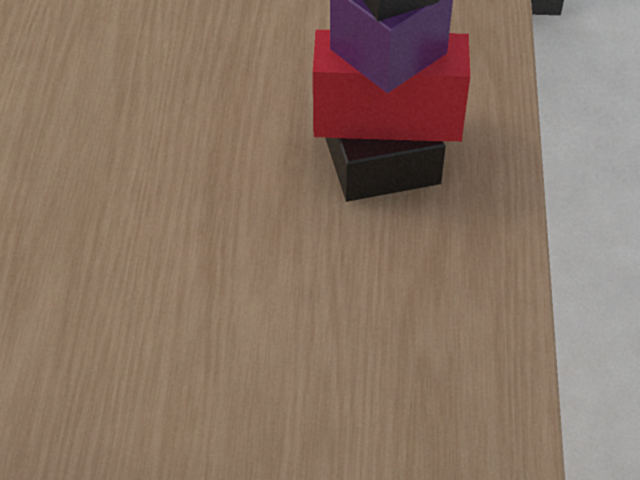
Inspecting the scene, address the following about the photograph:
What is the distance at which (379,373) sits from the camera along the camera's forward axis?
59.7 centimetres

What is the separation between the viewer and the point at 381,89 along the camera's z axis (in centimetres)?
61.7

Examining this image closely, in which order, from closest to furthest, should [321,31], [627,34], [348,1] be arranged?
[348,1] < [321,31] < [627,34]

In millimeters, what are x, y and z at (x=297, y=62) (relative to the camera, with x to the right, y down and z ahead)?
(-14, -111, 734)

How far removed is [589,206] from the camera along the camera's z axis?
163.6 cm

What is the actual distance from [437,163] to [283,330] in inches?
5.15

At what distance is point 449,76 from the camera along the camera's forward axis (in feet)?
1.99

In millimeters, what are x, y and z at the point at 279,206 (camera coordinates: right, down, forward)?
(-23, -19, 663)

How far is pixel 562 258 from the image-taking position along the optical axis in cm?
158.1

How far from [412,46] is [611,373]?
3.206 ft

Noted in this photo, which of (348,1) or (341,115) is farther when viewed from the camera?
(341,115)

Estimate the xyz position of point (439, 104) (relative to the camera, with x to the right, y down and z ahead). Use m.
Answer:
(0.063, -0.072, 0.624)

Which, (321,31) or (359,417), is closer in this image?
(359,417)

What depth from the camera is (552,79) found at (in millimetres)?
1787

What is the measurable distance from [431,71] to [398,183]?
78mm

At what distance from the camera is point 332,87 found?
2.025ft

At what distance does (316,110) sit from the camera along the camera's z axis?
63.2 centimetres

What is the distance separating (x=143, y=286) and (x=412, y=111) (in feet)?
0.56

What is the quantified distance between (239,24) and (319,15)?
5.2cm

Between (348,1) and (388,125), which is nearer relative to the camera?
(348,1)

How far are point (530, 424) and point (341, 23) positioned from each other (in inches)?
8.73

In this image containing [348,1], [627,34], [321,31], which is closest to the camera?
[348,1]

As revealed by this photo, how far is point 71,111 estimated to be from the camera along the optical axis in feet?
2.33
